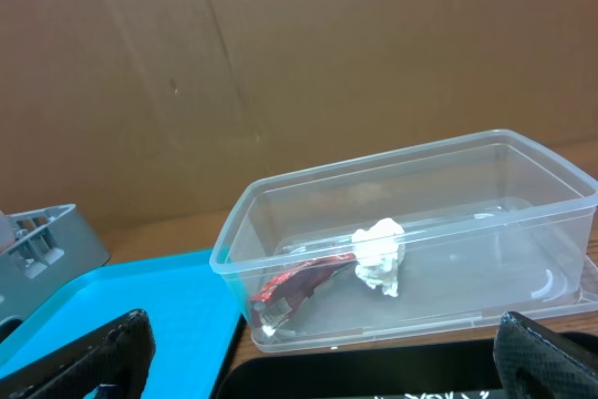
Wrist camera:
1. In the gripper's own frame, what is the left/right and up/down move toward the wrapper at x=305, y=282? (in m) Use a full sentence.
In the end effector's frame, pointing the fingers straight at the wrapper at x=305, y=282 calls for a shift of 0.015m left and 0.114m down.
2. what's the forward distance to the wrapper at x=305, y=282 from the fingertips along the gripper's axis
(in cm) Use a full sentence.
In the pointing direction, the distance still to close between the jaws and the wrapper at x=305, y=282 is 16.9cm.
